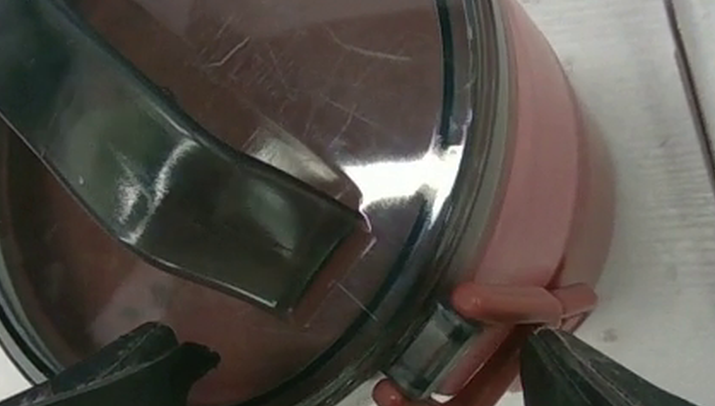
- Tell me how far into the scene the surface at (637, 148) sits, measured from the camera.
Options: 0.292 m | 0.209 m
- 0.292 m
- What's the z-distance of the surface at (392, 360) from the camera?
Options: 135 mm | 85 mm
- 135 mm
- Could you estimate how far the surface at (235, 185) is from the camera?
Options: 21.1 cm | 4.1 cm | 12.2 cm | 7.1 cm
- 12.2 cm
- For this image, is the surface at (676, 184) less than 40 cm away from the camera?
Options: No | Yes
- Yes
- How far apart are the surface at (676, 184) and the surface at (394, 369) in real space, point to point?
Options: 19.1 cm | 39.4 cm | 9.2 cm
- 19.1 cm
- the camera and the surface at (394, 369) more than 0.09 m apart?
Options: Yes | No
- Yes
